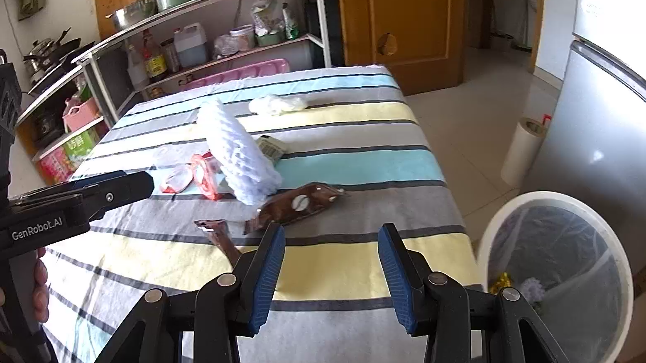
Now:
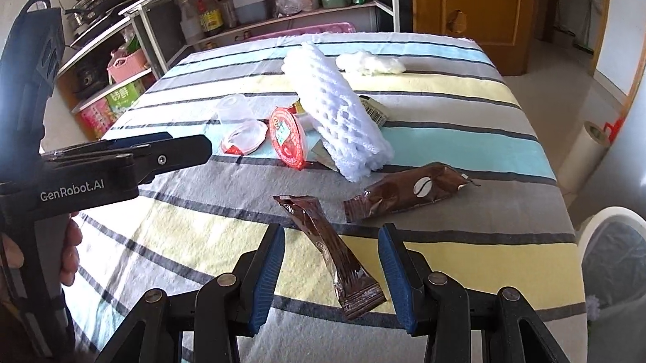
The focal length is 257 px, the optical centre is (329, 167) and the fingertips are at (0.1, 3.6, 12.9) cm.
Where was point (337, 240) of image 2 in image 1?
[231, 246]
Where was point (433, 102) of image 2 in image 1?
[326, 132]
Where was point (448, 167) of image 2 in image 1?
[322, 185]
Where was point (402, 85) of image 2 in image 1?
[304, 120]
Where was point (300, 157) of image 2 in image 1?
[212, 191]
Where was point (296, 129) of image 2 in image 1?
[207, 170]
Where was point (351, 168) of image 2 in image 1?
[245, 195]
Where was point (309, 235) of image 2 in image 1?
[220, 247]
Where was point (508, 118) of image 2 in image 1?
[398, 134]
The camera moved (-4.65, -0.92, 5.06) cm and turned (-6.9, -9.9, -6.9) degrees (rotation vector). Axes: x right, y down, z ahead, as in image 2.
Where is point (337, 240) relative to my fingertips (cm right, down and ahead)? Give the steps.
Match in image 1: (231, 246)
Lens distortion: too large to triangulate
Depth by eye ≈ 12.3 cm
Right of the camera = (x - centre x) · depth / focal length = (337 - 329) · 12.3 / 257 = 0.4 cm
Down from the camera = (y - centre y) · depth / focal length = (240 - 167) · 12.3 / 257 = 3.5 cm
Offset = (right, down, depth) - fingertips = (0.4, 3.5, 12.3) - (0.1, 3.6, 12.9) = (0.3, -0.1, -0.6) cm
Between the fingers? yes
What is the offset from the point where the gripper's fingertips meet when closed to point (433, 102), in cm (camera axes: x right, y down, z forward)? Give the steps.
Match in image 1: (326, 132)
Lens distortion: too large to triangulate
Depth by eye ≈ 22.6 cm
Right of the camera ≈ 9.9 cm
Down from the camera ≈ -6.2 cm
Offset = (right, down, depth) - fingertips = (9.9, -6.2, 22.6) - (0.1, 3.6, 12.9) = (9.8, -9.8, 9.7) cm
Between the fingers? no
